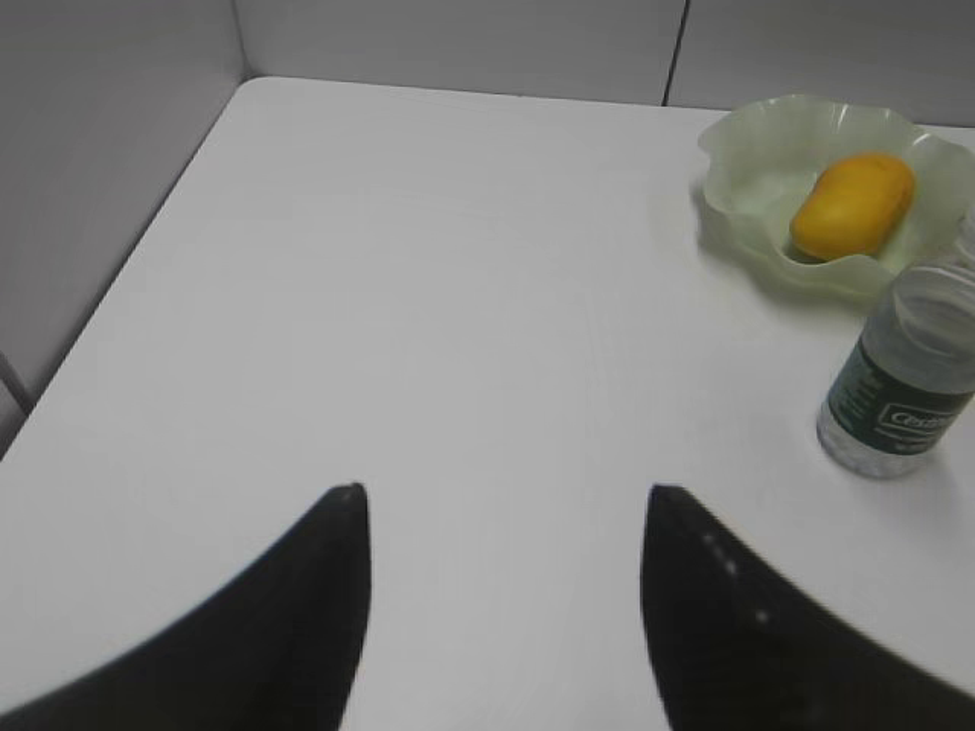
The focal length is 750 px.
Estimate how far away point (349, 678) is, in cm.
10.8
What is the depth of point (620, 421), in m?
0.445
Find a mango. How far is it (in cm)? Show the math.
Position in the image: (861, 197)
Edge pixels: (815, 183), (892, 231)
Size in pixels = √((892 − 815)² + (231 − 183)²) = 91 px
Physical size ≈ 6.3 cm
Distance = focal length × physical size / size in pixels = 750 × 6.3 / 91 = 51.9 cm
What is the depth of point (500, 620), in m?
0.360
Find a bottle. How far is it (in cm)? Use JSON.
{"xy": [905, 381], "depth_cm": 37.0}
